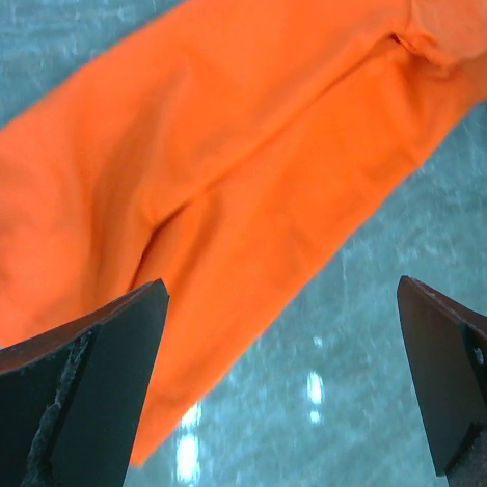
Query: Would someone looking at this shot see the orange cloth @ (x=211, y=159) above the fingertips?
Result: yes
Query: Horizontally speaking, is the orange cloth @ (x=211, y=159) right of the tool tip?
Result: no
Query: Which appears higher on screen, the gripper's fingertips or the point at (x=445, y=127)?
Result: the point at (x=445, y=127)
